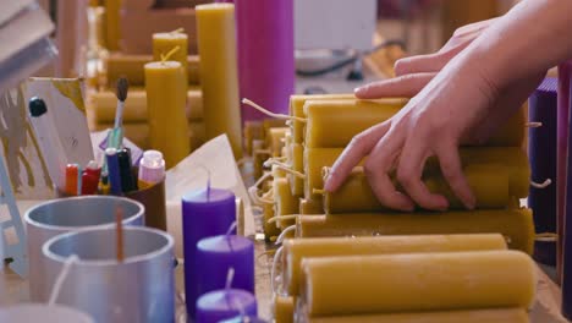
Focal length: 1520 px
Say the depth of the metal cup seen at (71, 222). Answer in m. Roughly is fine. 1.2 m
I'm trying to tell which is farther from the camera, the purple candle in background seen at (543, 165) or the wooden stick. the purple candle in background
Width of the cylindrical candle seen at (418, 282) greater than 0.051 m? Reply YES or NO. NO
